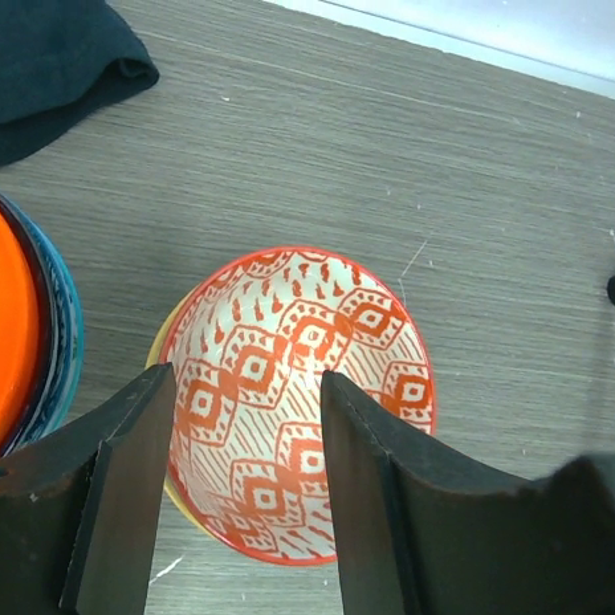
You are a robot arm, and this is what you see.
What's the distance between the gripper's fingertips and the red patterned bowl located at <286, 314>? around 0.08 m
